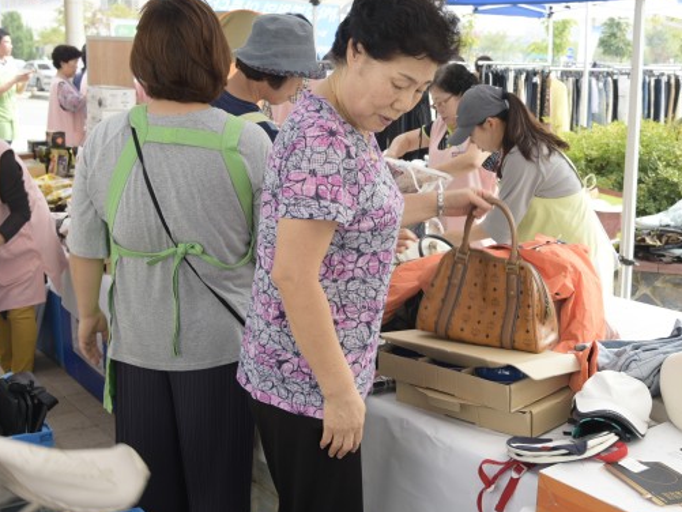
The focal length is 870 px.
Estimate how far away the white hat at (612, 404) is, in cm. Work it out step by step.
Endpoints: (572, 405), (653, 405)
Actual size ≈ 19.9 cm
Size in the image = 653 - 572 = 81 px
Depth = focal length × actual size / size in the image = 870 × 19.9 / 81 = 213.7 cm
